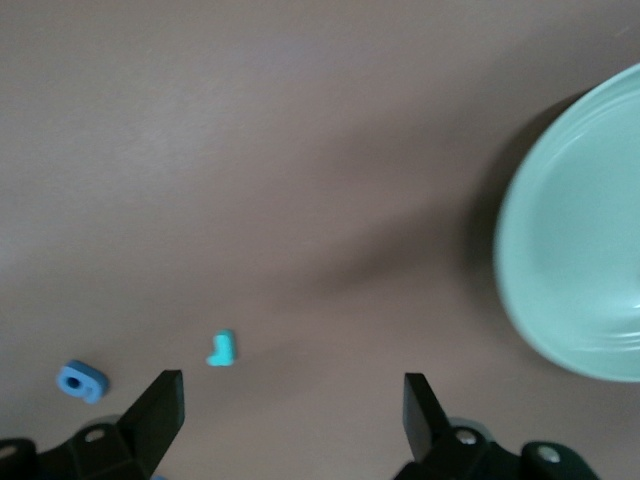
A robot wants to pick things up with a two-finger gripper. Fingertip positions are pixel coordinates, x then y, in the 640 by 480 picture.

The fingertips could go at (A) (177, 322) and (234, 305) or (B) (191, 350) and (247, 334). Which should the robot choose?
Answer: B

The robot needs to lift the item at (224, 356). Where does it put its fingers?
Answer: [[190, 346], [253, 348]]

